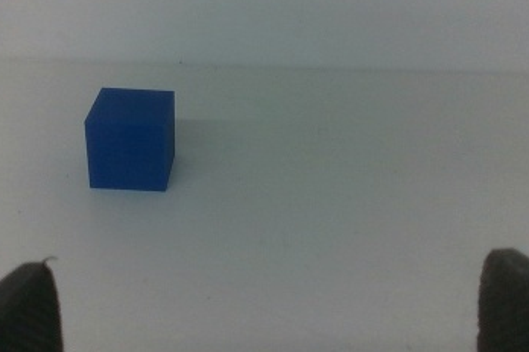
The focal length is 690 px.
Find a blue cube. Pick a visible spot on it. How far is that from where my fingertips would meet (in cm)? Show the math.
Where the fingertips would meet: pixel (275, 298), depth ≈ 11.9 cm
Blue cube: pixel (129, 123), depth ≈ 43.2 cm
Ahead = object depth - fingertip depth = 43.2 - 11.9 = 31.3 cm
Right of the fingertips ≈ -8.1 cm
Down from the fingertips ≈ -3.5 cm
Straight-line distance = sqrt(ahead^2 + right^2 + down^2) = sqrt(31.3^2 + (-8.1)^2 + (-3.5)^2) = 32.5 cm
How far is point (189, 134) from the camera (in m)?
0.525
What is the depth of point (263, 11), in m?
0.618
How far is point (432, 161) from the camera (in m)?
0.503
